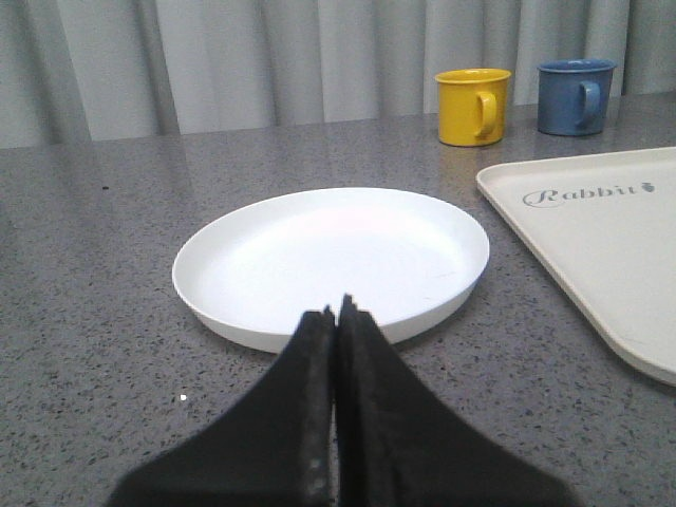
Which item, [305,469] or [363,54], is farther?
[363,54]

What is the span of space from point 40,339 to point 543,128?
512mm

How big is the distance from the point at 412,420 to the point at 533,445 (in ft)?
0.46

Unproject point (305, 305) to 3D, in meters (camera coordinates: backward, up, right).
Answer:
(-0.286, -0.042, -0.018)

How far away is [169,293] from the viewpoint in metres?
0.32

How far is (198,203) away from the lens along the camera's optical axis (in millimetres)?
459

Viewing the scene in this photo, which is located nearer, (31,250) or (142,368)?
(142,368)

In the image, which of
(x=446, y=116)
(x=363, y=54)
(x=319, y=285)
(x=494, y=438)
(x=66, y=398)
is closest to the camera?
(x=494, y=438)

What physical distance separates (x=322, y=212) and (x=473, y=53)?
42.3 cm

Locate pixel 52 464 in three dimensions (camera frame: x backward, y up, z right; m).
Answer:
(-0.200, -0.090, -0.110)

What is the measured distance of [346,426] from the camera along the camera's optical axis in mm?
94

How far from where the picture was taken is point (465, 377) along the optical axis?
0.23 meters

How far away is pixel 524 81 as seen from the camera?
27.71 inches

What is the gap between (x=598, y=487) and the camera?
0.17m

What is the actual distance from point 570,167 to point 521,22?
1.080 feet

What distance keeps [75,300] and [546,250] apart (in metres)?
0.29

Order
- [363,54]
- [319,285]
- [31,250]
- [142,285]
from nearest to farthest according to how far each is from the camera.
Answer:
1. [319,285]
2. [142,285]
3. [31,250]
4. [363,54]

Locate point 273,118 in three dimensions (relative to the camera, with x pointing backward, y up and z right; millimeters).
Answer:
(-716, 154, -91)

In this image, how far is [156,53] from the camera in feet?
2.24

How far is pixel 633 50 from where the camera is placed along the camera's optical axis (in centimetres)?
70.0

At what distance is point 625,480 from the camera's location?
6.83 inches

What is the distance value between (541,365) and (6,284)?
0.33 metres

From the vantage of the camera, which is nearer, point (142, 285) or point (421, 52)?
point (142, 285)
